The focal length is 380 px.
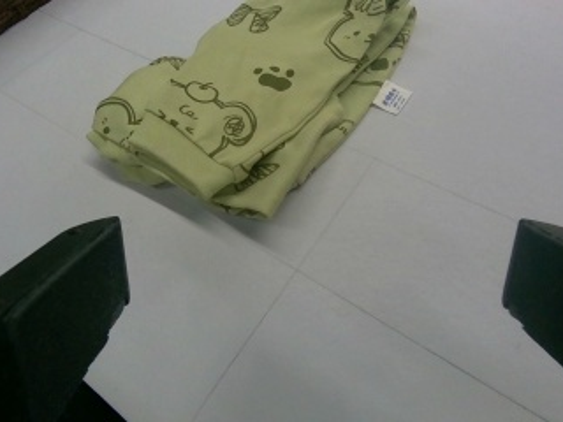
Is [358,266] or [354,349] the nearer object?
[354,349]

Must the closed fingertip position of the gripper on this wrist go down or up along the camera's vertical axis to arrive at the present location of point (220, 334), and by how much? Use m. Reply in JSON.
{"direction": "down", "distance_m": 0.058}

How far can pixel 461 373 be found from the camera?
0.590 feet

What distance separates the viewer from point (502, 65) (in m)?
0.283

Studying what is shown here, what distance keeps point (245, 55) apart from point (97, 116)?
0.362 ft

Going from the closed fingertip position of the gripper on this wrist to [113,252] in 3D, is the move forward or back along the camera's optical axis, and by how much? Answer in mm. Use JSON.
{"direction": "back", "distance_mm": 31}

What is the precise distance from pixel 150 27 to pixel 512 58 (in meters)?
0.304

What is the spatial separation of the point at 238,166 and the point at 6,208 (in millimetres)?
167

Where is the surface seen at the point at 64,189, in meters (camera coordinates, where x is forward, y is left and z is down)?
(0.257, 0.147, -0.015)

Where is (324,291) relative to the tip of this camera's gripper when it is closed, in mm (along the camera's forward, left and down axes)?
(94, -15, 37)

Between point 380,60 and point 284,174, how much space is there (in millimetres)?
140

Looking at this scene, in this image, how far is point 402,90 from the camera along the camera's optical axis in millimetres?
277

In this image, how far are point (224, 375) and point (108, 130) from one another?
6.43 inches

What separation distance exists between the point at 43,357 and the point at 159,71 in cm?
23.5

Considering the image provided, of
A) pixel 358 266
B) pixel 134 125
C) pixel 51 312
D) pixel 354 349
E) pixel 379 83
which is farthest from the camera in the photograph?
pixel 379 83

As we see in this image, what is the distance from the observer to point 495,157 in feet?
0.793

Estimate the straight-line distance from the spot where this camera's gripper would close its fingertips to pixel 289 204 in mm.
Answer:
125

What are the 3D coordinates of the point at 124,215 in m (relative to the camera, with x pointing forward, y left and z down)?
(0.243, 0.100, 0.003)

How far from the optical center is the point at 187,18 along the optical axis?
1.142ft

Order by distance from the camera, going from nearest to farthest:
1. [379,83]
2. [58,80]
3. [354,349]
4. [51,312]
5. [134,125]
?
1. [51,312]
2. [354,349]
3. [134,125]
4. [379,83]
5. [58,80]

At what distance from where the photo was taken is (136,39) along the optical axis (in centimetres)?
33.8

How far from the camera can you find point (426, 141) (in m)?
0.253

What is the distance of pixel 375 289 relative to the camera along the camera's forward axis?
20.5 centimetres

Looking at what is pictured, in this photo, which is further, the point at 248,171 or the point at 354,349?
the point at 248,171

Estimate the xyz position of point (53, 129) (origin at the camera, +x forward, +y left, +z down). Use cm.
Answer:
(28.8, 17.3, -6.2)

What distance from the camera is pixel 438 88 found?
0.909 ft

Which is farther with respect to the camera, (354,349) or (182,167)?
(182,167)
